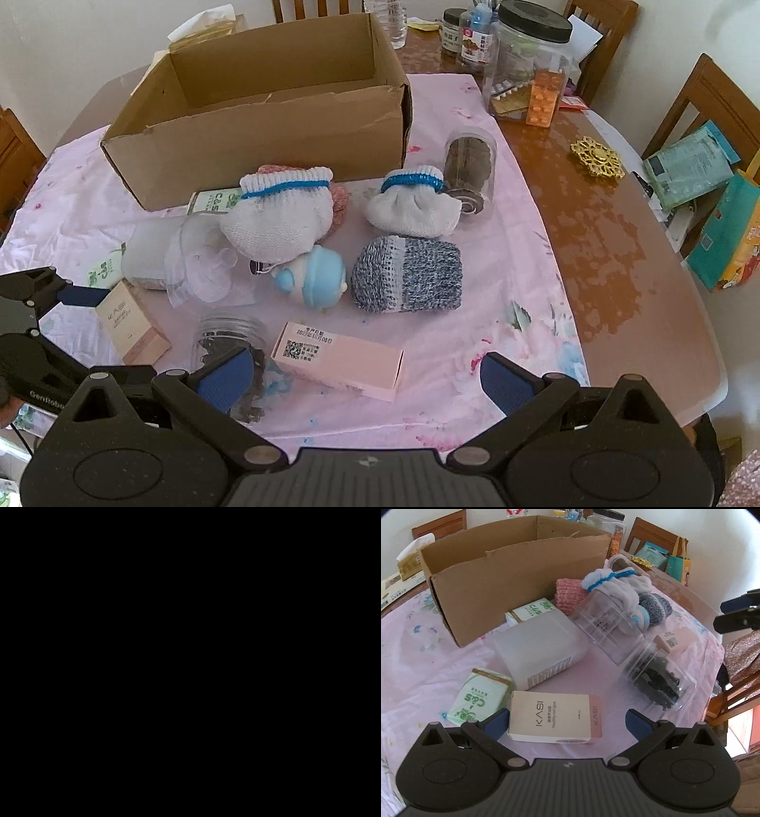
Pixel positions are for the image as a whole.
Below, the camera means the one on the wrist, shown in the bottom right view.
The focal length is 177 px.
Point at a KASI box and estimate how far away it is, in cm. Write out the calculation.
Pixel: (555, 718)
Endpoints: (553, 743), (556, 693)
Apparent size = √((556 − 553)² + (743 − 693)²) = 50 px
True size ≈ 4.3 cm
Distance = focal length × true size ÷ apparent size = 177 × 4.3 ÷ 50 = 15.2 cm
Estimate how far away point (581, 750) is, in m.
0.151
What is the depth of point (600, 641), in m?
0.152
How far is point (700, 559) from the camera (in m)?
0.688
